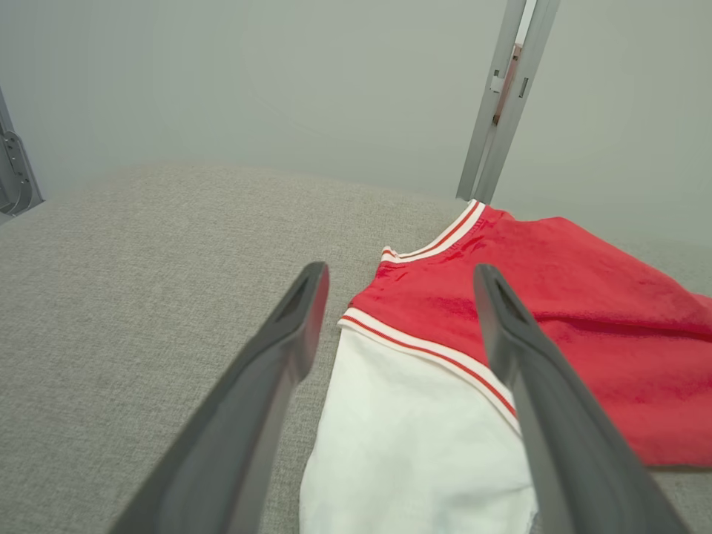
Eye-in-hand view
> Can you tell how much farther the camera is from the spot at pixel 414,146 than from the spot at pixel 298,371 (centimeters)? Reply in plain English.
64.6 cm, approximately.
> what is distance of the white sleeve at pixel 404,446 to the camera
Report lengths in centimeters. Reply in plain English.
Roughly 17.9 cm from the viewpoint.
> What is the distance between the spot at pixel 500,477 and the white sleeve at pixel 404,446, measured point to point (centimeters)? Reply in plain English.
Approximately 4.7 cm.
> Find the real distance, not the image one, between the spot at pixel 298,371 and the spot at pixel 670,141. Report lengths in centimeters. Reply in plain English.
Close to 88.6 cm.
